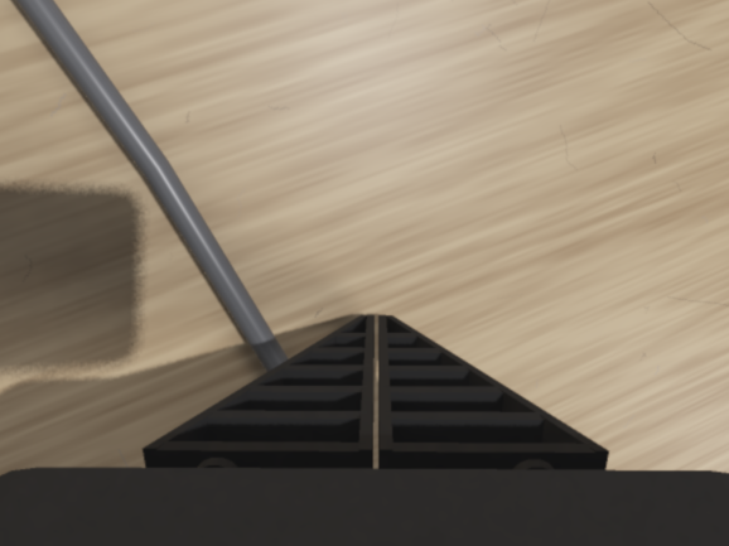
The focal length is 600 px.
Question: Looking at this photo, what's the depth of the spot at [553, 68]?
Answer: approx. 0.129 m

Question: closest to cam between the spot at [720, 419] and the spot at [250, 112]?
Answer: the spot at [250, 112]

Question: Compute the depth of the spot at [121, 286] in camera coordinates.
Answer: approx. 0.116 m

